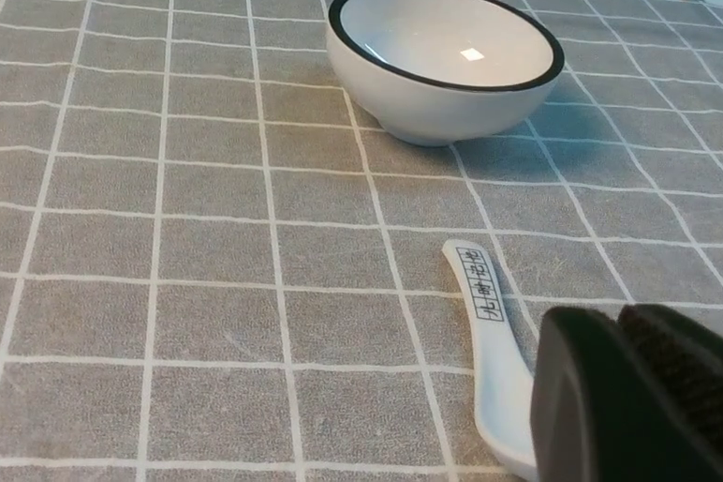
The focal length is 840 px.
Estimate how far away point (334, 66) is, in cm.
40.4
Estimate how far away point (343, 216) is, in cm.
36.7
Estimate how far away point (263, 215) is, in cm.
36.0
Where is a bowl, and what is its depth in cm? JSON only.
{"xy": [445, 58], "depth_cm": 44.7}
